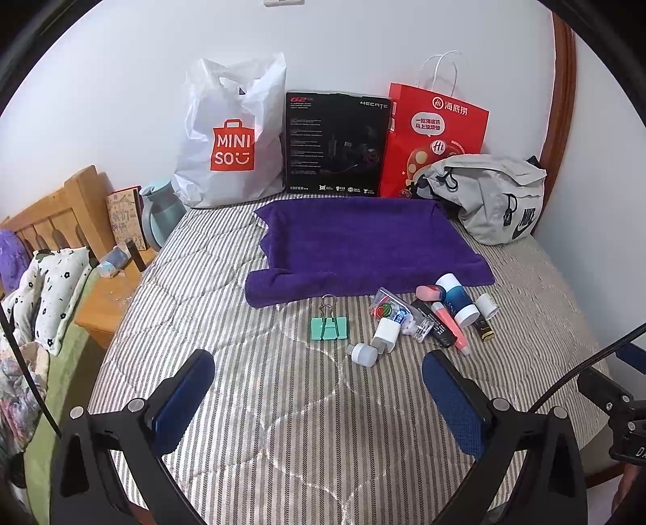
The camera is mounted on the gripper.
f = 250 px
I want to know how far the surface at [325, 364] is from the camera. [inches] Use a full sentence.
From the viewpoint of this photo, the surface at [325, 364] is 10.4in away.

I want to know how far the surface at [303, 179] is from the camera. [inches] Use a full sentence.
From the viewpoint of this photo, the surface at [303, 179] is 20.3in away.

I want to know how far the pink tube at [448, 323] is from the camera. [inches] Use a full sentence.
From the viewpoint of this photo, the pink tube at [448, 323] is 11.5in away.

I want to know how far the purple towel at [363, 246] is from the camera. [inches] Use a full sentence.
From the viewpoint of this photo, the purple towel at [363, 246] is 16.0in away.

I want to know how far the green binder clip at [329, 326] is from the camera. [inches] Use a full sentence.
From the viewpoint of this photo, the green binder clip at [329, 326] is 11.3in away.

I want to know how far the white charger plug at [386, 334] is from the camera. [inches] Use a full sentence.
From the viewpoint of this photo, the white charger plug at [386, 334] is 10.5in away.

